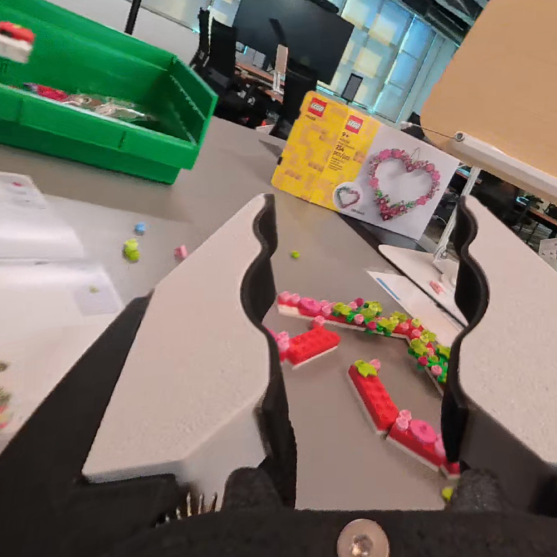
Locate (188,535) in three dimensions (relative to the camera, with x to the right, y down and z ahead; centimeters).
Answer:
(-0.9, 2.9, 5.8)

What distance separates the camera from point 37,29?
0.606 metres

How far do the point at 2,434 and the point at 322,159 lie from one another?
49.1 centimetres

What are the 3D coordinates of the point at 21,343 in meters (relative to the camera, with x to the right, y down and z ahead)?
(-0.108, 0.026, 0.231)

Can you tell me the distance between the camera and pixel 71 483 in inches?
2.77

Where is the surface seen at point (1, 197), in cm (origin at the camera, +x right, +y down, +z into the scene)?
(-17.6, -5.8, 34.0)

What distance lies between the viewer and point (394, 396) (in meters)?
0.290

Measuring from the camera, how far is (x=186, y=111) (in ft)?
1.684

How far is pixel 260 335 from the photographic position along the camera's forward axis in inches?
3.41

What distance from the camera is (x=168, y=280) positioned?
10.4 cm

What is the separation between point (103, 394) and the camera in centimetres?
8.2

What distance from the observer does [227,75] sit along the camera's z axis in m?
3.729

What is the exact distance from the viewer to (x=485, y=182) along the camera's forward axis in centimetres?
414.1
